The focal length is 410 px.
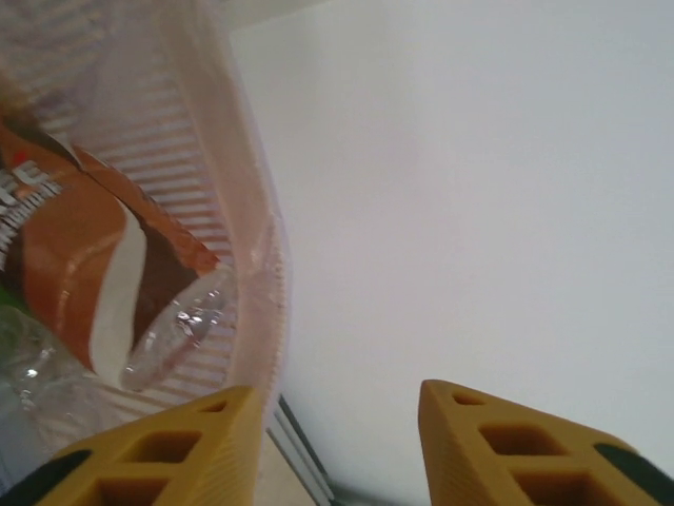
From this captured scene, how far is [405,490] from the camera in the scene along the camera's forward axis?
0.823m

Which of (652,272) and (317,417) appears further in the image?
(317,417)

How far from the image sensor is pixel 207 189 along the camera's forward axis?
15.9 cm

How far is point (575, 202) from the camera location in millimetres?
349

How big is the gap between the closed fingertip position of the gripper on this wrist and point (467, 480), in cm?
3.8

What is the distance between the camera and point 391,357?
575mm

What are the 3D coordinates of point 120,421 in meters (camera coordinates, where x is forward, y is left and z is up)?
(0.165, 0.086, -0.069)

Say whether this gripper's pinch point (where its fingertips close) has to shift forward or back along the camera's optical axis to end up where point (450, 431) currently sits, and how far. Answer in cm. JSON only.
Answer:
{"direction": "back", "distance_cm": 2.4}

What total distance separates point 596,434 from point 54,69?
20.4 centimetres

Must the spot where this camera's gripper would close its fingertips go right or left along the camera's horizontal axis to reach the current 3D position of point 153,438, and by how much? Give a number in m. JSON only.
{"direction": "left", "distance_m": 0.032}

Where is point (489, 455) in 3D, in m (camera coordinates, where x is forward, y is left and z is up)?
(0.061, -0.023, -0.031)

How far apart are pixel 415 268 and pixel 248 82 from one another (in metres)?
0.261

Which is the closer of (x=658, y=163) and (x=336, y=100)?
(x=658, y=163)

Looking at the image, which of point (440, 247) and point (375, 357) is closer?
point (440, 247)

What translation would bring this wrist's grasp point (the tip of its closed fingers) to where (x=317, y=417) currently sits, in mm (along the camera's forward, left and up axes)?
(677, 29, -281)

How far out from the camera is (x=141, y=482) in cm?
5.9

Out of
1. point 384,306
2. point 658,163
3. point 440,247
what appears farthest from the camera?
point 384,306

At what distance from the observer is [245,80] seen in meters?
0.401

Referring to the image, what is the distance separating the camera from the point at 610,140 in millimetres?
311

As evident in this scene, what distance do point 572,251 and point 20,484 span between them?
41.5 centimetres

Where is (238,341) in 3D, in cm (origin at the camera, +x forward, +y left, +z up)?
(16.9, 3.9, -3.7)

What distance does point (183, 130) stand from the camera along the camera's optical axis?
0.150m

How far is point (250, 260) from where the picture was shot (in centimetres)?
16.6

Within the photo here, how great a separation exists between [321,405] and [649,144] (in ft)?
2.011

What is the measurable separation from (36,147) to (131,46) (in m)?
0.059

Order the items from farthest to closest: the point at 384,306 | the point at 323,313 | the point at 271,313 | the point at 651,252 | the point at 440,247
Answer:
1. the point at 323,313
2. the point at 384,306
3. the point at 440,247
4. the point at 651,252
5. the point at 271,313
